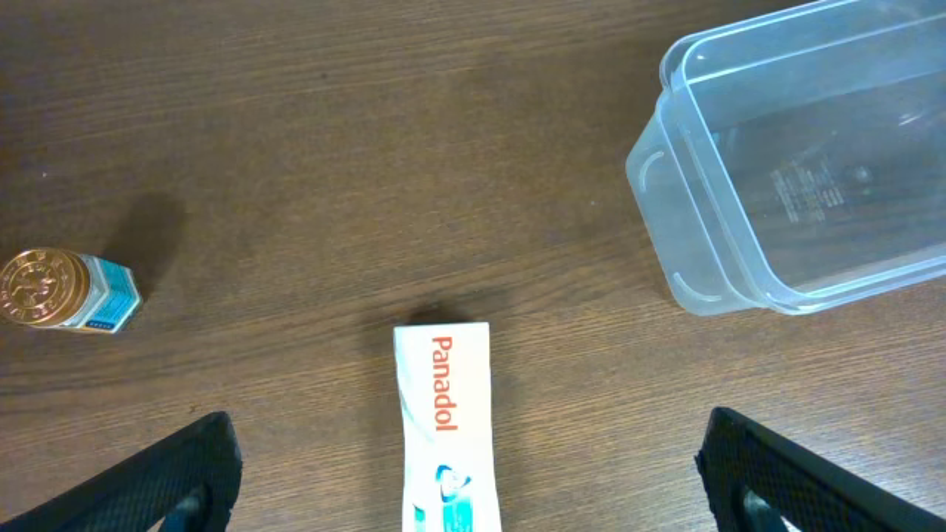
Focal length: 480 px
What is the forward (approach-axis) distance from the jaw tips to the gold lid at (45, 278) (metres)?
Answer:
0.134 m
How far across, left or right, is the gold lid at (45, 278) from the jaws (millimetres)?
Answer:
left by 209 mm
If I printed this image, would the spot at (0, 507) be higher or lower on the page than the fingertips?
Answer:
lower
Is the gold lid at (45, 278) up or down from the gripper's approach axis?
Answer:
down
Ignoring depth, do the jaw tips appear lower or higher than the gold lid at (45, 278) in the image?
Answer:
lower
